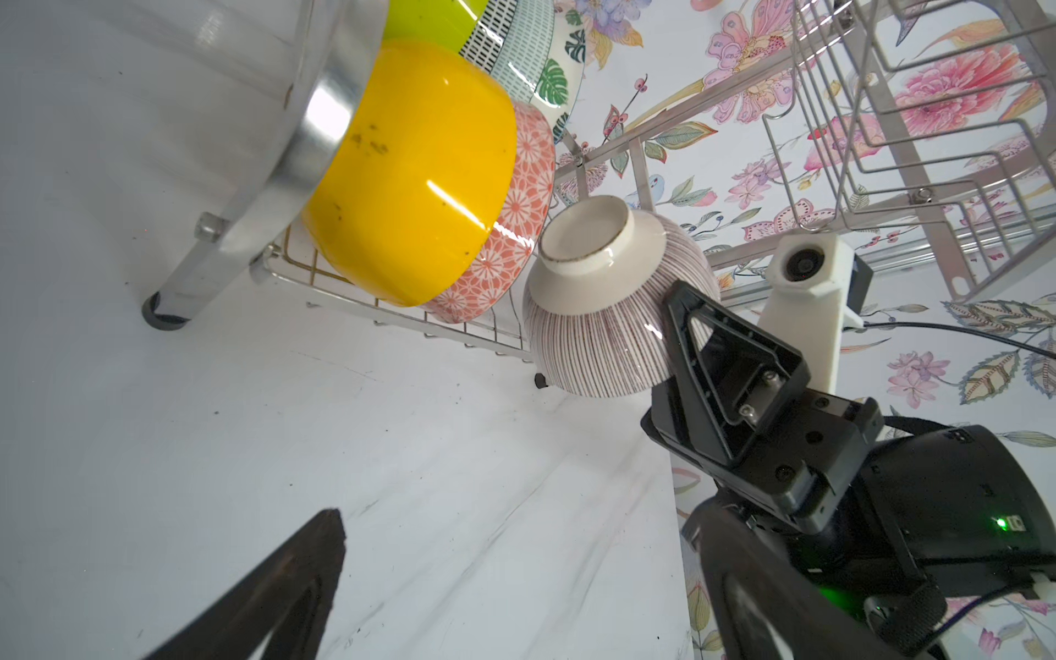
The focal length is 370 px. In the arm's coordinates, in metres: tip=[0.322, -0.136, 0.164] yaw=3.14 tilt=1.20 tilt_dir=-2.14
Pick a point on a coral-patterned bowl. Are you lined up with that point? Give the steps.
Coral-patterned bowl: pixel (515, 229)
Spot straight below the gripper: (252, 526)
Offset right in the image ≈ 0.015 m
Offset up in the image ≈ 0.106 m
Image right, in the arm's axes = (cos(yaw), sin(yaw)) = (cos(3.14), sin(3.14)) = (-1.000, 0.002)
Image up, in the arm's axes = (-sin(yaw), cos(yaw)) = (-0.002, -1.000)
Move = offset right × image right + offset up × image up = 0.015 × (-1.000, 0.002) + 0.106 × (-0.002, -1.000) = (-0.015, -0.106) m
New position = tip + move = (0.322, -0.136) + (-0.015, -0.106) = (0.307, -0.242) m
Length of the move = √((-0.015)² + (-0.106)²) = 0.107 m
Lined up (within 0.02 m)? 0.107 ≥ 0.02, so no
